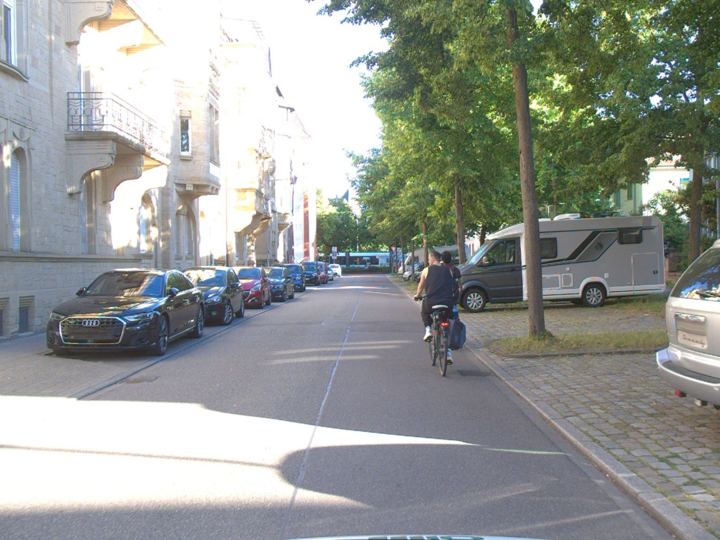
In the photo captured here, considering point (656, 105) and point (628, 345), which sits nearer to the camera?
point (628, 345)

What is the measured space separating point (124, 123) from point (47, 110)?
5103 millimetres

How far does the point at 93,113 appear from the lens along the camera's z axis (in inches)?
773

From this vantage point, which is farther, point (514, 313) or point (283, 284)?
point (283, 284)

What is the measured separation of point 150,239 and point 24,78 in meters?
10.5

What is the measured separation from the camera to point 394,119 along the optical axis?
2515 cm

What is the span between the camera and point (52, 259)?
17.0 metres

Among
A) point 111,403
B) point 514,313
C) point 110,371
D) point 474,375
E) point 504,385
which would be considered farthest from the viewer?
point 514,313

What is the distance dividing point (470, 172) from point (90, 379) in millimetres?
15386

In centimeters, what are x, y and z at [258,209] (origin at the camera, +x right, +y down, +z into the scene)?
(-558, -313, 4011)

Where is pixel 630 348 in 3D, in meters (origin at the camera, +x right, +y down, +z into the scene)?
(4.48, 1.23, 11.90)

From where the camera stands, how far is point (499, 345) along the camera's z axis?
13.0 metres

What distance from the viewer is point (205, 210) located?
3367 cm

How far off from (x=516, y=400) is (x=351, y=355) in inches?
177

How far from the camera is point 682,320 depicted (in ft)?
21.4

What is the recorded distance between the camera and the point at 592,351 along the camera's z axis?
467 inches

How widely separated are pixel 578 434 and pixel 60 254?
14.0m

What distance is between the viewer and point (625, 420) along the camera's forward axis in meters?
7.07

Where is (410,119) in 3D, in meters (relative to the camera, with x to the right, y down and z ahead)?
(1.67, -4.79, 24.11)

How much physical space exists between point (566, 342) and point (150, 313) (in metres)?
7.26

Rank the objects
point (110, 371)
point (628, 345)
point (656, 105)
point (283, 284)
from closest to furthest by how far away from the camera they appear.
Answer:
point (110, 371), point (628, 345), point (656, 105), point (283, 284)

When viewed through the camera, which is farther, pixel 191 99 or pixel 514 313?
pixel 191 99

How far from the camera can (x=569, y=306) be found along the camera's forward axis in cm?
2195
